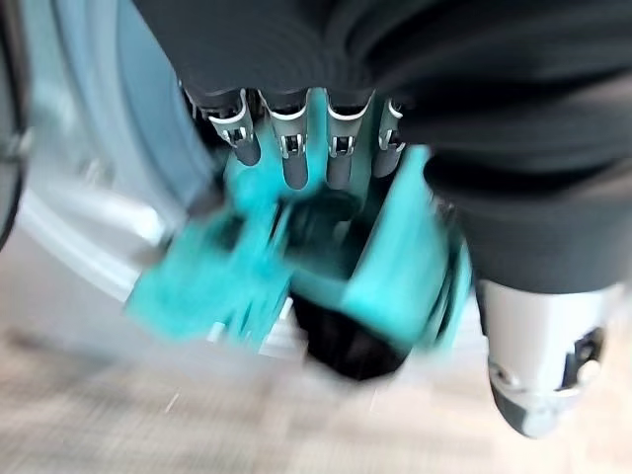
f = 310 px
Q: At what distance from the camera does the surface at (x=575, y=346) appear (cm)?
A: ~11.5 centimeters.
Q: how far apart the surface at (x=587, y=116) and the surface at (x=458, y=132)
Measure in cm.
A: ~2.0 centimeters.
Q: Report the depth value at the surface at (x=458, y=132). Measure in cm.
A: ~6.1 centimeters.
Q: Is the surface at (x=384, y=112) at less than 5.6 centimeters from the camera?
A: Nope.
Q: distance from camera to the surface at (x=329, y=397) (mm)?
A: ~511 millimeters.
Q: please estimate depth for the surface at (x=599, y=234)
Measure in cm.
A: ~6.5 centimeters.
